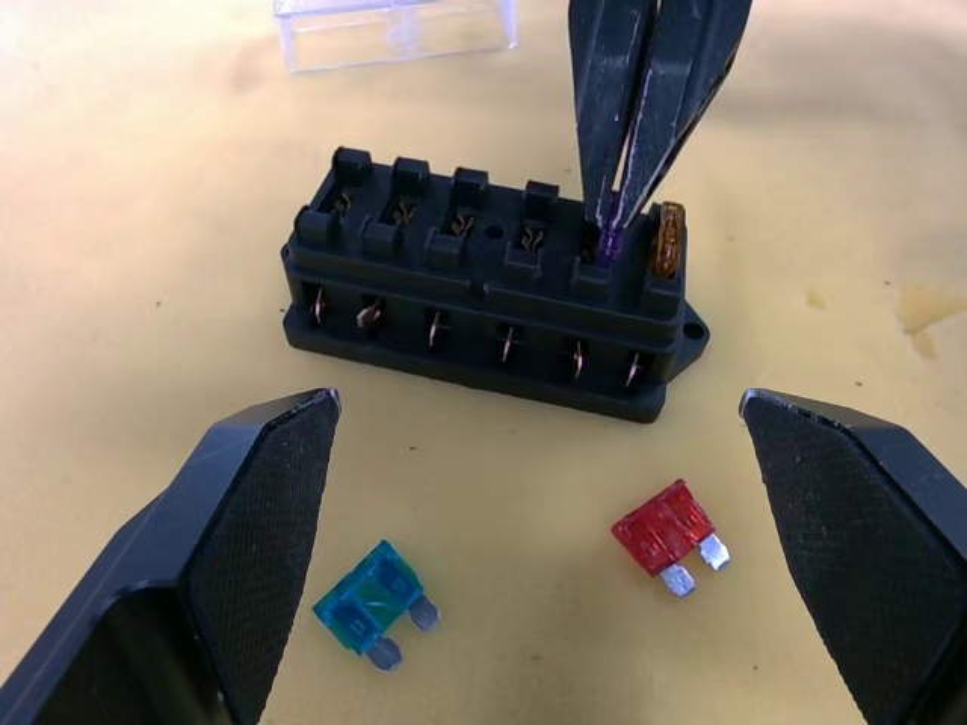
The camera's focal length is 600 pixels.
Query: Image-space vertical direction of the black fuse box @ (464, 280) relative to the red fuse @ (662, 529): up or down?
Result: up
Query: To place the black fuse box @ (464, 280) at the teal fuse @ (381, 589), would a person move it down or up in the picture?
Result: down
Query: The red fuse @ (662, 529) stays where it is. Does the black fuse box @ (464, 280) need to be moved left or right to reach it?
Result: right
